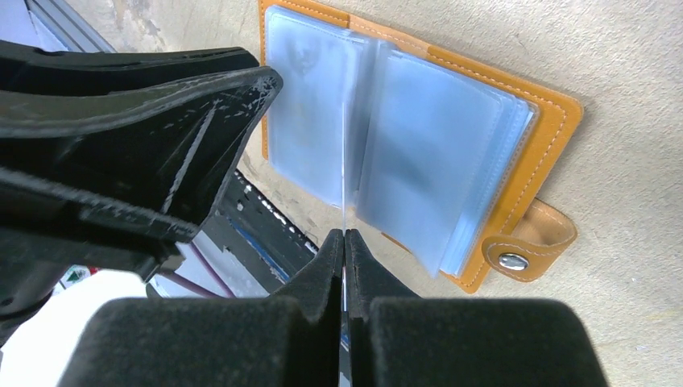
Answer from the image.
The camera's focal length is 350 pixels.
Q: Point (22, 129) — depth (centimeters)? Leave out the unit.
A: 9.2
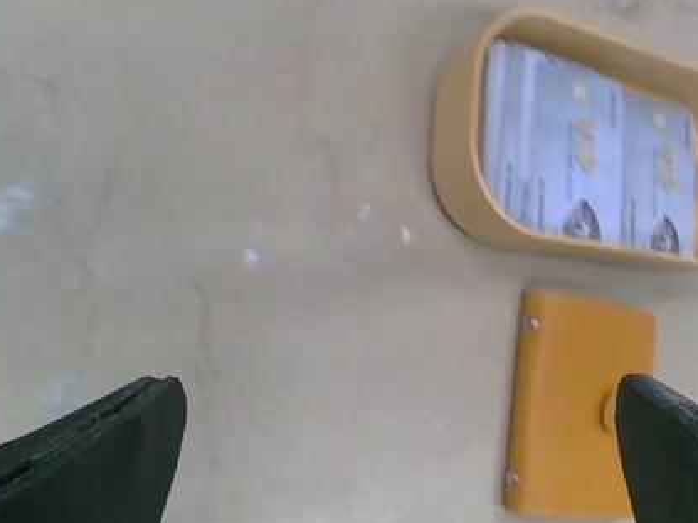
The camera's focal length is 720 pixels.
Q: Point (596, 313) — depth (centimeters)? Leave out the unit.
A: 34.2
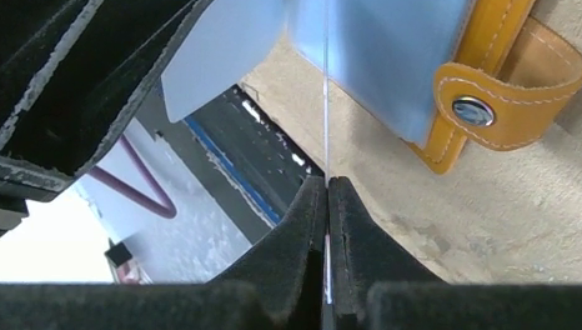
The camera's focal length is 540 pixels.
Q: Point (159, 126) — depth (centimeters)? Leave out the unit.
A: 38.1
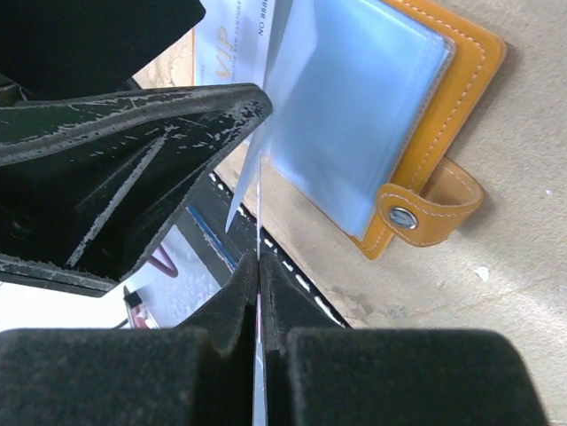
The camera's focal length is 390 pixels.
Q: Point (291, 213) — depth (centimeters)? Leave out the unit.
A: 22.9
